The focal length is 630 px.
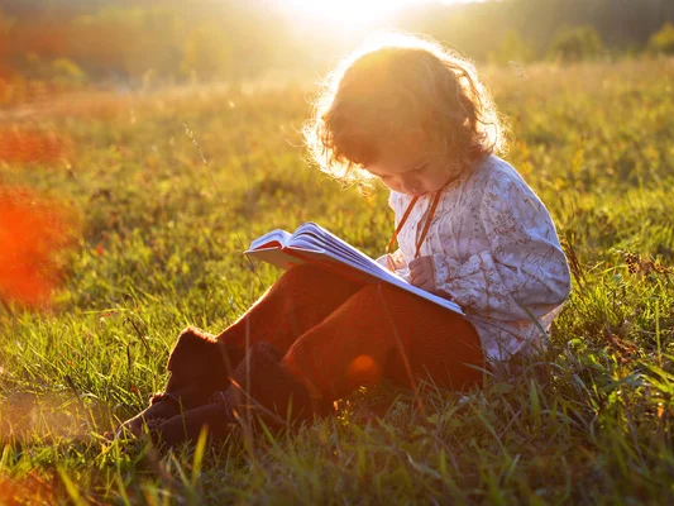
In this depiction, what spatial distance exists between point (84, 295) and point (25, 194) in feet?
4.47

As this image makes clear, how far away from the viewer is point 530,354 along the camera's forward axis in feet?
6.75

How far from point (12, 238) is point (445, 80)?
12.0ft

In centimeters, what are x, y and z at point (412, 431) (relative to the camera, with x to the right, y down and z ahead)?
(22, 51, 178)

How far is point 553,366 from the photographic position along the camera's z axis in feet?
6.45

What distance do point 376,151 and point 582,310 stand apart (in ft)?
3.26

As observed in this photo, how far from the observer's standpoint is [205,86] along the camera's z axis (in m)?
15.5

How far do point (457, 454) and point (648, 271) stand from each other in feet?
3.70

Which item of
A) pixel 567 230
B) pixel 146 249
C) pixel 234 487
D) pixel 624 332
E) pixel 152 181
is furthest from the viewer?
pixel 152 181

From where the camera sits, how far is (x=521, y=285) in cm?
203

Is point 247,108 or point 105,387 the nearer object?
point 105,387

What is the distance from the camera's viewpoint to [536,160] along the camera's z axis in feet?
18.7

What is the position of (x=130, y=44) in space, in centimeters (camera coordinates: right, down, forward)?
(-2079, -2099, 6400)

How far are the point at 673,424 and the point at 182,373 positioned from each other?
143 centimetres

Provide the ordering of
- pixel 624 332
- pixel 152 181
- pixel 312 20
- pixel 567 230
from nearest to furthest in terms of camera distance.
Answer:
pixel 624 332 → pixel 567 230 → pixel 152 181 → pixel 312 20

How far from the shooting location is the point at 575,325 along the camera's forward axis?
2.29 m

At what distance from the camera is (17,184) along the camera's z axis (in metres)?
6.22

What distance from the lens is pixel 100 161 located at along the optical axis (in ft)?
25.3

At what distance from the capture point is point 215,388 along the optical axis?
6.95 ft

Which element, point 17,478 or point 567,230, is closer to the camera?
point 17,478

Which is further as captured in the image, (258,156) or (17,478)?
(258,156)

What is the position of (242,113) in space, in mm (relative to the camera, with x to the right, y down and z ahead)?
(-1590, -2346, 10611)

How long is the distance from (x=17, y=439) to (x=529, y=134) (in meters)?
6.19
